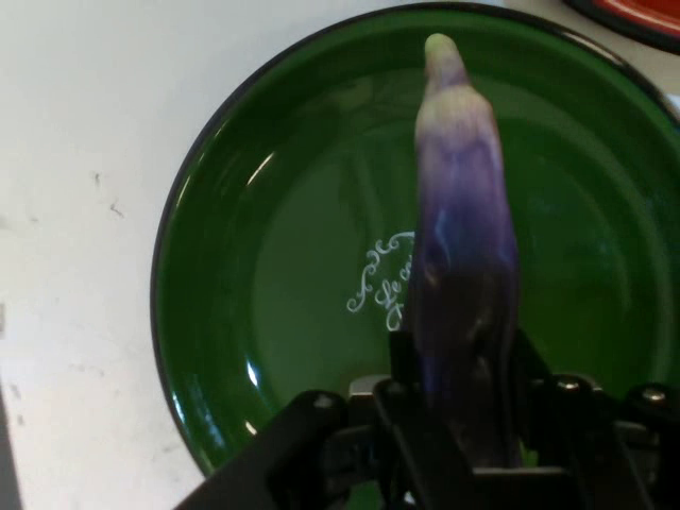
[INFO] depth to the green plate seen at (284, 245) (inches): 11.3
